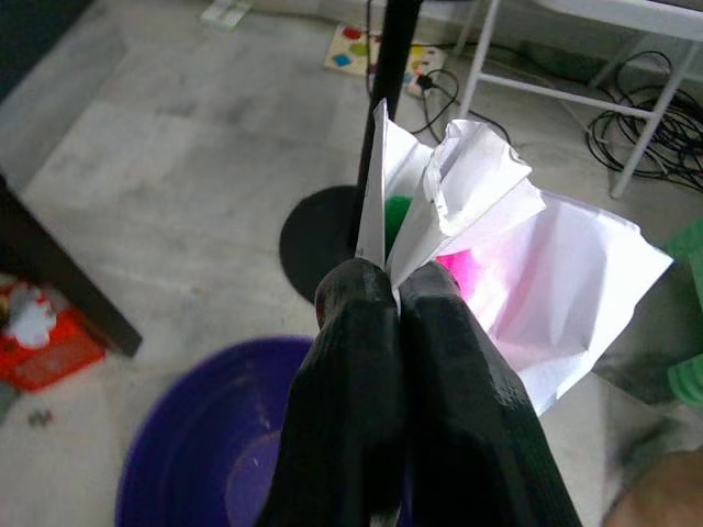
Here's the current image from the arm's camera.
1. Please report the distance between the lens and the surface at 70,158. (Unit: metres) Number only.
0.872
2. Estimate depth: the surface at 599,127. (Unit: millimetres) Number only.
1068
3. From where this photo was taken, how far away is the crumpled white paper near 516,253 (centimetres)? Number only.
11.1
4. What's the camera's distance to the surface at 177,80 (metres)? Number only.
0.993
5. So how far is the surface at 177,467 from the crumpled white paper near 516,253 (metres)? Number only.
0.471
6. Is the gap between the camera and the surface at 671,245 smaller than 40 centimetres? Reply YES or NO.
NO
